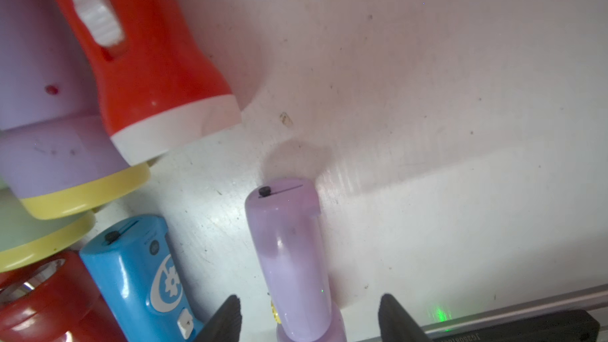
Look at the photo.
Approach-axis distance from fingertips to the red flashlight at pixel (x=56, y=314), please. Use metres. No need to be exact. About 0.02 metres
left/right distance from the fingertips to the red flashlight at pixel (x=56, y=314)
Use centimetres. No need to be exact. 15 centimetres to the left
